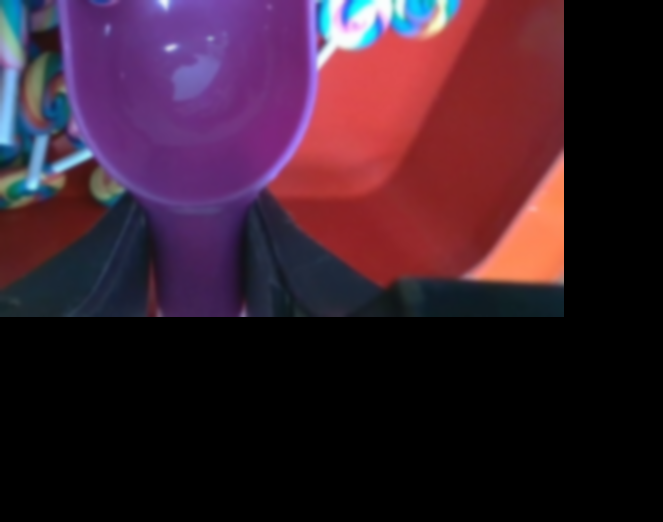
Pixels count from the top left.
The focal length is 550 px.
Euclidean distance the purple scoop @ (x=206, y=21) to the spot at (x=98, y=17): 0.9 inches
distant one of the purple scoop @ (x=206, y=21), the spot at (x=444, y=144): the spot at (x=444, y=144)
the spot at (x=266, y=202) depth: 5.0 inches
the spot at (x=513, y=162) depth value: 8.0 inches
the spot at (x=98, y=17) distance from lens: 4.2 inches
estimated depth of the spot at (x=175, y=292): 4.4 inches
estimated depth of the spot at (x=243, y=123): 4.3 inches
